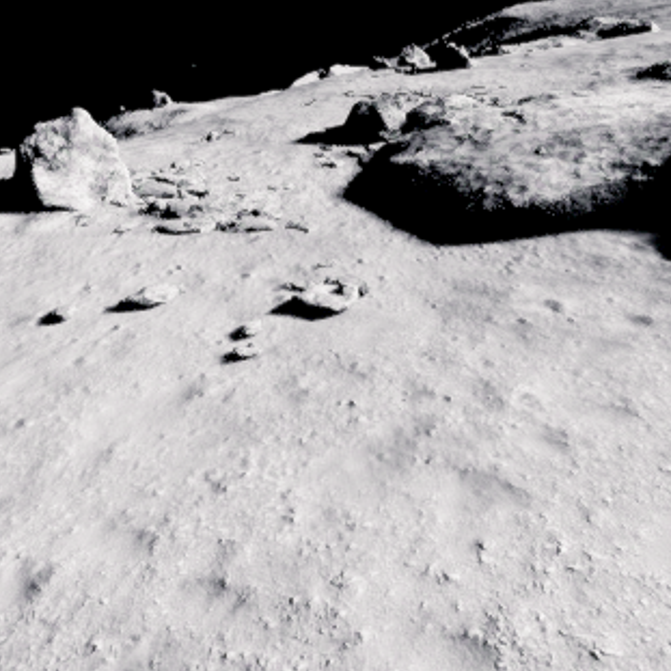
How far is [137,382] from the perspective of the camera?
12622 millimetres

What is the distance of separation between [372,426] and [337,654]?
3840 millimetres

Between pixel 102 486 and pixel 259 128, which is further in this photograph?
pixel 259 128

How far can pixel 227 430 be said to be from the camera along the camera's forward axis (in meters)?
10.6

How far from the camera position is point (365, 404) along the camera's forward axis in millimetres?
10570

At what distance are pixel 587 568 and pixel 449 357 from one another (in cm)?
540

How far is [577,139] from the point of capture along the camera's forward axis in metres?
20.3

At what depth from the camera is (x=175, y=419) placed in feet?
37.0

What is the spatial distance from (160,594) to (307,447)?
8.63 feet

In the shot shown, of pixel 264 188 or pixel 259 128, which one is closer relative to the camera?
pixel 264 188

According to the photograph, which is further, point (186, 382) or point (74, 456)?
point (186, 382)

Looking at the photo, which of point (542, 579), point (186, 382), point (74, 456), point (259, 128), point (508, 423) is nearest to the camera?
point (542, 579)

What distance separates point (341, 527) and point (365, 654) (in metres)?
1.79

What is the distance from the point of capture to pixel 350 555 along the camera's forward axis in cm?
753

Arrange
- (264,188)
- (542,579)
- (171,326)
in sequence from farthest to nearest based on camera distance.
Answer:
1. (264,188)
2. (171,326)
3. (542,579)

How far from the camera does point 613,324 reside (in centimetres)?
1159

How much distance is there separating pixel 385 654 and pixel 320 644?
0.62m

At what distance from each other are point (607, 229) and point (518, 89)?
1146 inches

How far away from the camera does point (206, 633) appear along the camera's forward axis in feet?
23.3

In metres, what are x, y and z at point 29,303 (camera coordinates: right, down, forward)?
(-6.68, -0.90, 16.62)

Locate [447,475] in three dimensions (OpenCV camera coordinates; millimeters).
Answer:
(1372, 1581, 8439)

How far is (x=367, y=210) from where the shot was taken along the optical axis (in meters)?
22.0

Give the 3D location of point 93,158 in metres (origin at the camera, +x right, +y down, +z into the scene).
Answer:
(-8.10, -6.19, 24.20)
